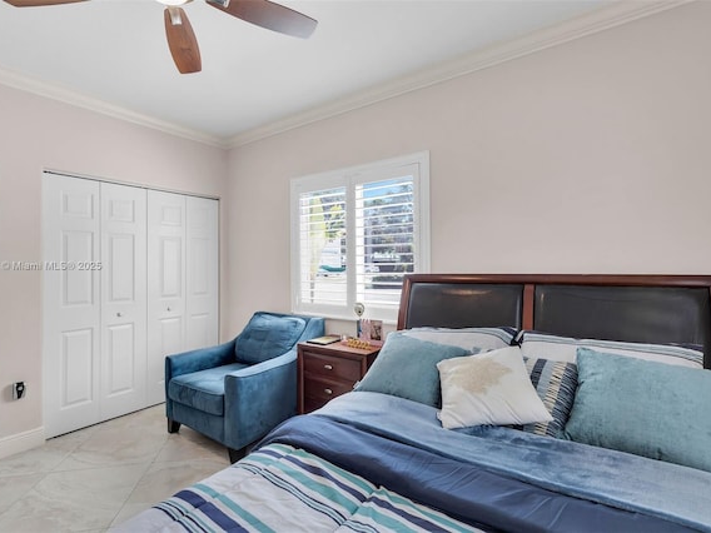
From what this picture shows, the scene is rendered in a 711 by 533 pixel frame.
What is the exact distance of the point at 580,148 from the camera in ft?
7.25

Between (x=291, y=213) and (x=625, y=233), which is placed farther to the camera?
(x=291, y=213)

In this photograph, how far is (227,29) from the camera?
7.13 ft

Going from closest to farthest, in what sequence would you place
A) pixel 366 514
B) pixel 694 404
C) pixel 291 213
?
1. pixel 366 514
2. pixel 694 404
3. pixel 291 213

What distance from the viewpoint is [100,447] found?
107 inches

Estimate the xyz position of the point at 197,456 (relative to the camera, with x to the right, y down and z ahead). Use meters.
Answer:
(-1.11, 1.33, 2.62)

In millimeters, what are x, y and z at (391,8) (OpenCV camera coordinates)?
(188, -1383, 2045)

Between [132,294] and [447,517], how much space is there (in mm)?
3231

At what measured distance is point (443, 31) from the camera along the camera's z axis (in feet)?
7.43

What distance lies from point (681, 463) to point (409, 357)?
1036 millimetres

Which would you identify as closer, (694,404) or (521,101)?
(694,404)

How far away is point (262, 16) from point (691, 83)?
209 cm

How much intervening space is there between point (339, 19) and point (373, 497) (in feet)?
7.50

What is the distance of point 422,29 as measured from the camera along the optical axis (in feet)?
7.32

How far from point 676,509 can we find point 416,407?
891mm

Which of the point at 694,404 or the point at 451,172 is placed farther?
the point at 451,172

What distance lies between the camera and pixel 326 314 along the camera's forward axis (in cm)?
333

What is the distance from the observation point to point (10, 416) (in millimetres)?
2570

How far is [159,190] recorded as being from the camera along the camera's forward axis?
3.52 m

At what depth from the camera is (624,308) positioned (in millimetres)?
1955

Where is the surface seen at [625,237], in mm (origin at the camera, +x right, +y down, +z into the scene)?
(1436, -158, 2089)

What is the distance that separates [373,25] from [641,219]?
1.80 m

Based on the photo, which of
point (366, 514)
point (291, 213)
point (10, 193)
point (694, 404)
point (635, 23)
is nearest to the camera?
point (366, 514)
